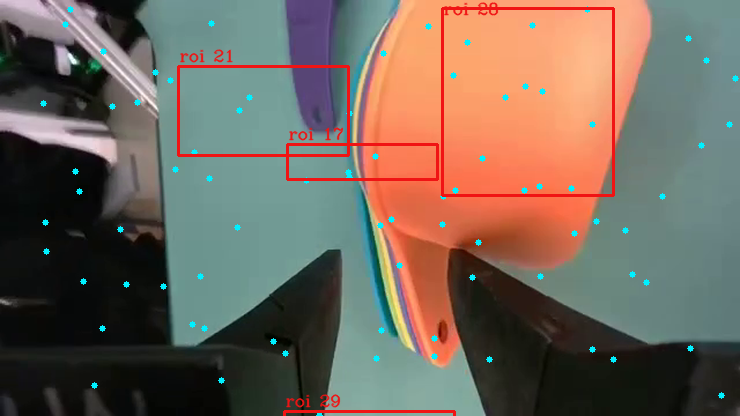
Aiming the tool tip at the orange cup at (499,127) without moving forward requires 0.8 in right and 1.6 in up.
